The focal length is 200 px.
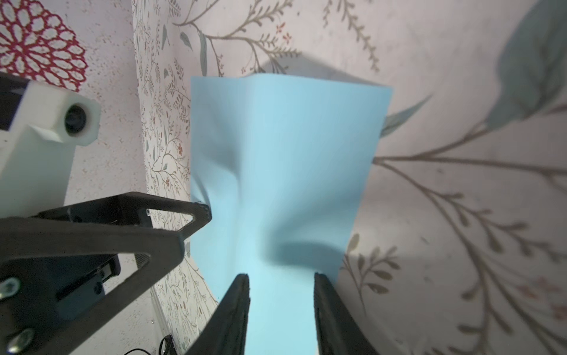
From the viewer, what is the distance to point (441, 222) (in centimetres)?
6.0

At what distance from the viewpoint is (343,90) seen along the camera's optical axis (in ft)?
0.258

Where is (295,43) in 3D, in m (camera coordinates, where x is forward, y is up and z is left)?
(0.095, 0.058, -0.006)

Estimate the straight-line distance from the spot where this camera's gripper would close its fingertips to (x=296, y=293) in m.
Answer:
0.022

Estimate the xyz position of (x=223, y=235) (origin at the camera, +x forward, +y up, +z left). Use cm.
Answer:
(17.4, -5.2, 5.1)

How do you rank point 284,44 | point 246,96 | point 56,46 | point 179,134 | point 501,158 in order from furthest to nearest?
point 56,46, point 179,134, point 246,96, point 284,44, point 501,158

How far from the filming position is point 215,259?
193 mm

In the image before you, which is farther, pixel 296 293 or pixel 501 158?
pixel 296 293

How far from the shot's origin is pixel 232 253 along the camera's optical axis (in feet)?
0.537

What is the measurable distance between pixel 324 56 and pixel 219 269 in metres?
0.185

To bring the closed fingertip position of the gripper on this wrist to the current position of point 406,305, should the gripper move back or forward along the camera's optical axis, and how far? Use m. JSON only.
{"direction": "back", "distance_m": 0.025}

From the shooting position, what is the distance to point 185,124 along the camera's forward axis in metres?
0.221

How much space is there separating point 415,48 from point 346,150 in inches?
1.44

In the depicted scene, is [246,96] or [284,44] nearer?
[284,44]

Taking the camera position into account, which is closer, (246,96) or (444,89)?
(444,89)

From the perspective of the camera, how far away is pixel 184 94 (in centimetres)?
21.2

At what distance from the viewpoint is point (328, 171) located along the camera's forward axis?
8.7 cm

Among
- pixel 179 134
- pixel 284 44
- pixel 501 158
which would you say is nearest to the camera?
pixel 501 158

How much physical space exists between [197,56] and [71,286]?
0.181 meters

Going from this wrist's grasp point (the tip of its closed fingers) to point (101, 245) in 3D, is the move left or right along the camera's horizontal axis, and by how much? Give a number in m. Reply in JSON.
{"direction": "left", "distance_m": 0.082}

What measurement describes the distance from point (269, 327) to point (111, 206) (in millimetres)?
156

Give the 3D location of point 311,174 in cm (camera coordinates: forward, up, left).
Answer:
(9.4, -0.1, -1.4)

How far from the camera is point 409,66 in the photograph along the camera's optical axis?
0.062m

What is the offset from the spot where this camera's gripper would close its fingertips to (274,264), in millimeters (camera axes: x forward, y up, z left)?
(28, -3, 4)

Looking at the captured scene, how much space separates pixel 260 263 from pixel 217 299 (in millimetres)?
106

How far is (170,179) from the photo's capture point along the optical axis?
290 millimetres
